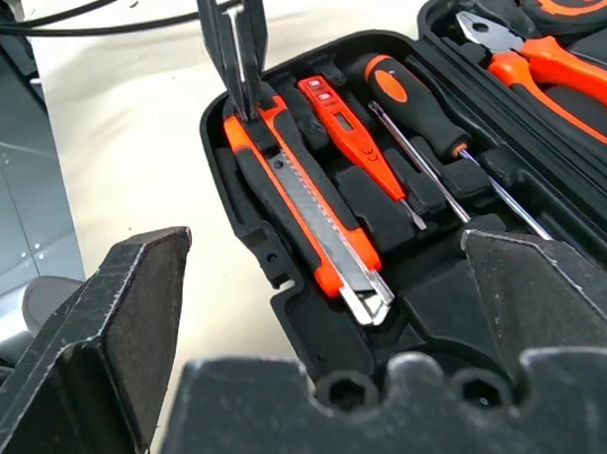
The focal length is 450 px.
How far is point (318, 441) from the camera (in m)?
0.044
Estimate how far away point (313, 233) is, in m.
0.199
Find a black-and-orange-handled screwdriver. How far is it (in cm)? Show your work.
Location: (354, 141)
Opposite edges: (353, 163), (376, 144)
Size in pixels = √((376 − 353)² + (163 − 144)²) = 30 px
Actual size ≈ 1.6 cm
Depth = focal length × actual size ÷ size in pixels = 450 × 1.6 ÷ 30 = 24.0 cm
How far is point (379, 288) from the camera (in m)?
0.185
